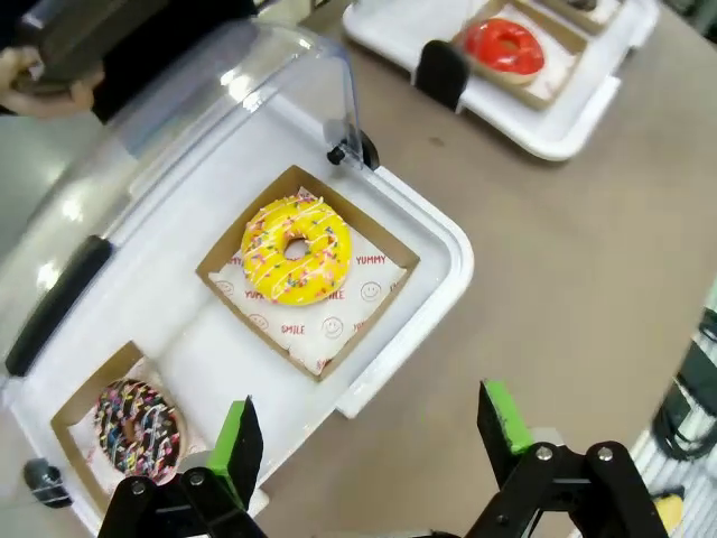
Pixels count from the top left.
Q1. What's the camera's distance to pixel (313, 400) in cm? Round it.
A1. 32

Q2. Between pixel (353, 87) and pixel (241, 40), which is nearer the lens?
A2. pixel (241, 40)

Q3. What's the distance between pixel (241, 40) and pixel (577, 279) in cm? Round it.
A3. 35

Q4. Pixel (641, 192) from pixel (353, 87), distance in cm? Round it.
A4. 35

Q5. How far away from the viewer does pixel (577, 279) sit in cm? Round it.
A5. 35

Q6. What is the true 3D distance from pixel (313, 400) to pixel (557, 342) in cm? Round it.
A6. 22

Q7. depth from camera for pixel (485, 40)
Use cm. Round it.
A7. 37

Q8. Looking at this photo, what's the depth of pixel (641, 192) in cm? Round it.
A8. 37

